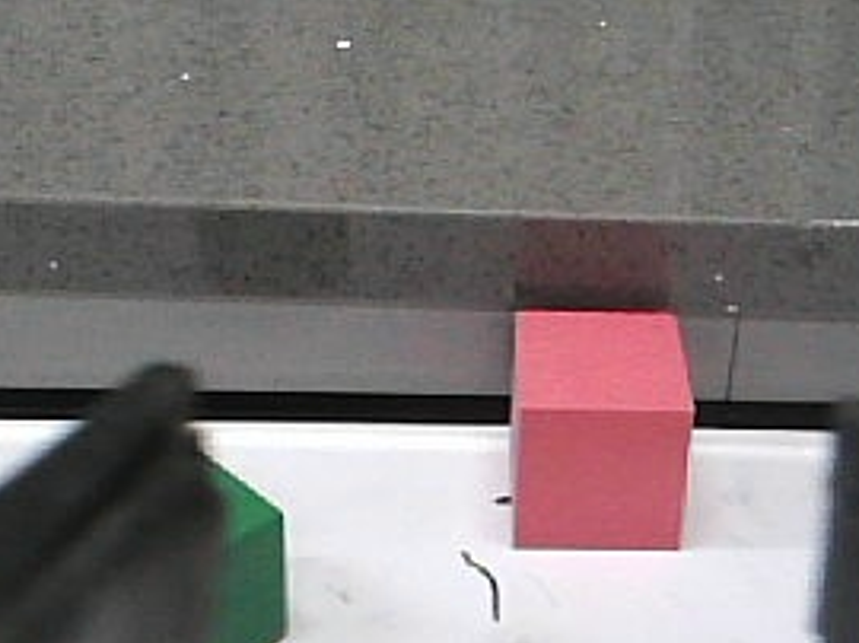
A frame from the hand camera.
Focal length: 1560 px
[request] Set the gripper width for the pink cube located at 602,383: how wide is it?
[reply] 59mm.
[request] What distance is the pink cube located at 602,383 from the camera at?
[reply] 532mm.
